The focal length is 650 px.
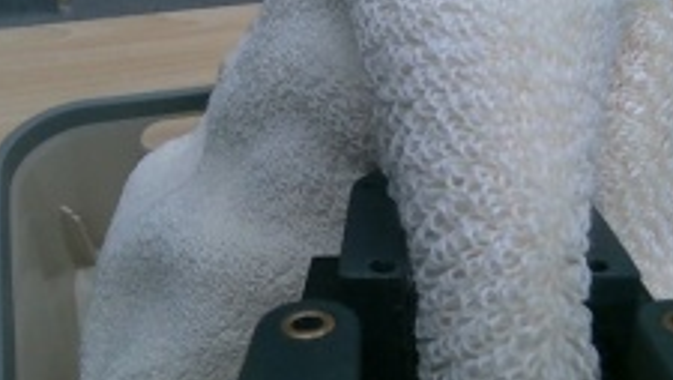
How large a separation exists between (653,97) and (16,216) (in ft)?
0.782

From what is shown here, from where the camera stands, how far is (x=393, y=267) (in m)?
0.082

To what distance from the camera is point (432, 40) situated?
0.282 ft

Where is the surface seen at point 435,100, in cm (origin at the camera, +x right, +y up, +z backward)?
(1.3, 1.2, -8.4)

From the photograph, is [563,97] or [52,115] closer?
[563,97]

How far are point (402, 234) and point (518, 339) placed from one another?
2.2 cm

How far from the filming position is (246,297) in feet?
0.392

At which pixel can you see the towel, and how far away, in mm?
(480,127), 82 mm

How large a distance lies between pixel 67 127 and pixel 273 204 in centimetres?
19.4

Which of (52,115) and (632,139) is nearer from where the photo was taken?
(632,139)

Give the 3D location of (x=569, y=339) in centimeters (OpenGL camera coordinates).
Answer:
(2.7, -1.8, -7.4)

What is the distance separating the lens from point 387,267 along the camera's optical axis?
8.2cm

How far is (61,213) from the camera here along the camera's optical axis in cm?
30.7

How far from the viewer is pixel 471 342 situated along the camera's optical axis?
0.247 ft

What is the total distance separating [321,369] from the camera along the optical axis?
6.6 centimetres

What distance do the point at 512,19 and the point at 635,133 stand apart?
0.037 metres

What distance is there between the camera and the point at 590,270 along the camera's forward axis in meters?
0.079

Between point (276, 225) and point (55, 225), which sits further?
point (55, 225)
